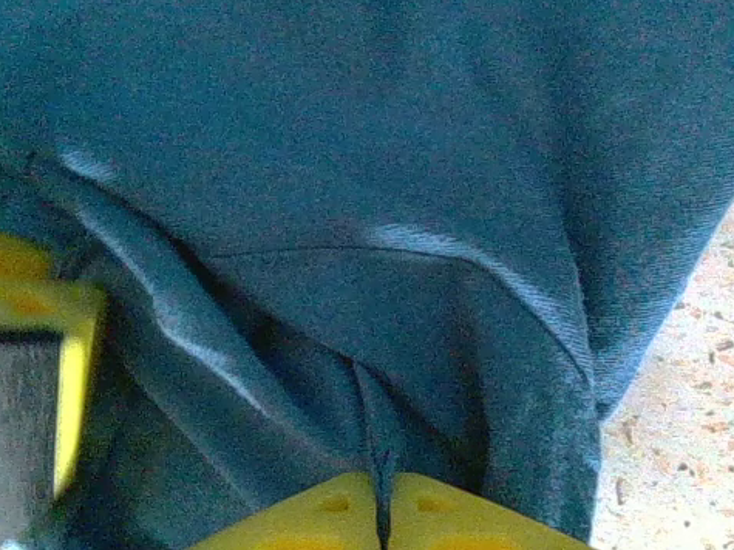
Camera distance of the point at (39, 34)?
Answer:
14.8 centimetres
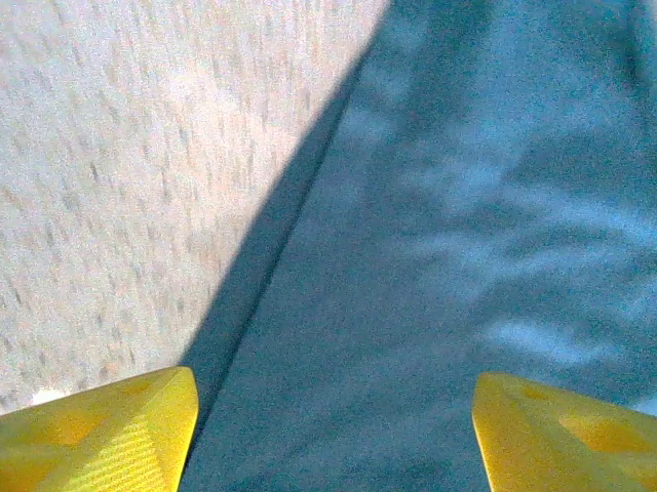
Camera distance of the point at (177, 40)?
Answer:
16.4 centimetres
